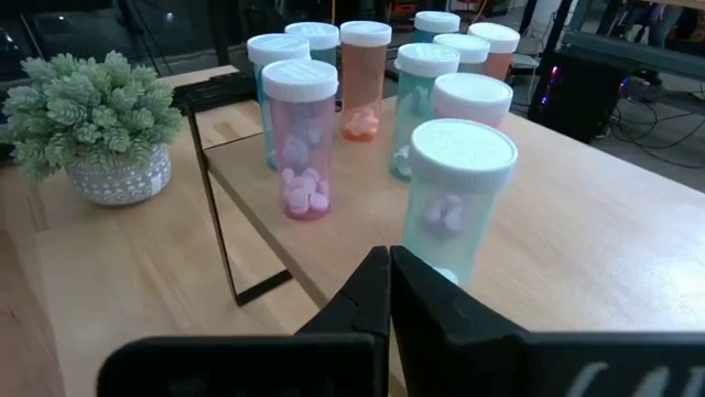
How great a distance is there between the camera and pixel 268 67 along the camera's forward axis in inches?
5.05

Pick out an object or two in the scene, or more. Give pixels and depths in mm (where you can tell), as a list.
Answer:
- pink bottle [297,139]: 132 mm
- black side support [215,210]

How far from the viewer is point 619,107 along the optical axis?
9.233 ft

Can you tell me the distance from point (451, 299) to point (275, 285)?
0.257 m

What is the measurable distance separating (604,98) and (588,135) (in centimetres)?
25.2

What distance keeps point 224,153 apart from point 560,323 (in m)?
0.174

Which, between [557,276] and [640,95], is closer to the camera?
[557,276]

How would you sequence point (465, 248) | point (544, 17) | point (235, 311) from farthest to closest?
point (544, 17)
point (235, 311)
point (465, 248)

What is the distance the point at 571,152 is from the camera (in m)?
0.217

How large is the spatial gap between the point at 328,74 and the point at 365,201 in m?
0.066

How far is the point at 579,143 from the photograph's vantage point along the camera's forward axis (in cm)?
22.7

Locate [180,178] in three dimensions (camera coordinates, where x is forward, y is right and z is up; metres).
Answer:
(0.421, -0.213, 0.025)

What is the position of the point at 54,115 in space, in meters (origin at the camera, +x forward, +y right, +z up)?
(0.285, -0.246, 0.067)

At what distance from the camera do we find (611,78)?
2159mm

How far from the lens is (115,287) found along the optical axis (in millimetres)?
296

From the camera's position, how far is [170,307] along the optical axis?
0.932 feet

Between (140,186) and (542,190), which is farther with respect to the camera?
(140,186)

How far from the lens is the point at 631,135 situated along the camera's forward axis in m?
2.453
